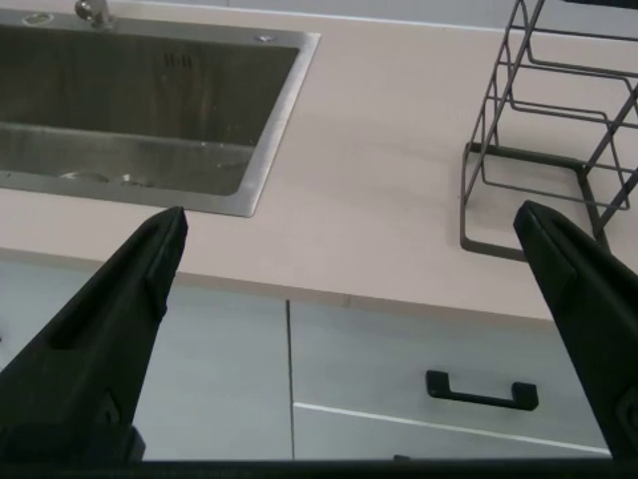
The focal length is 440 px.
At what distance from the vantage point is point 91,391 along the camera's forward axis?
7.3 cm

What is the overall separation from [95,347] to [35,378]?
0.01 meters

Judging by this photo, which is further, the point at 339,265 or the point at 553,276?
the point at 339,265

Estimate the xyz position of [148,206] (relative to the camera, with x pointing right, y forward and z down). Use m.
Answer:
(-0.162, 0.415, -0.031)

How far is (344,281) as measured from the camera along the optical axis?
36.4cm

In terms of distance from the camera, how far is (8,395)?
6.9cm

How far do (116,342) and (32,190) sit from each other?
0.42m

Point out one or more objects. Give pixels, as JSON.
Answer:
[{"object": "rack", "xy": [590, 147]}]

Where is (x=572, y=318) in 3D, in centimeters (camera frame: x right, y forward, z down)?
(6.1, 10.2, 1.9)

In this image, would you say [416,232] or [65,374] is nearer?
[65,374]

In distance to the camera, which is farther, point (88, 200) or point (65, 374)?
point (88, 200)

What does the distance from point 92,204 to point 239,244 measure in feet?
0.49

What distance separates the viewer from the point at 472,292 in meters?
0.36

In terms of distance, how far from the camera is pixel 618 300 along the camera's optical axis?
0.09m

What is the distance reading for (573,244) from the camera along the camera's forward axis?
10.7 centimetres

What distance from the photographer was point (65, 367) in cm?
7.4

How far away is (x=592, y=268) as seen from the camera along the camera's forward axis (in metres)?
0.10

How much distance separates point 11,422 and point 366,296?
305mm
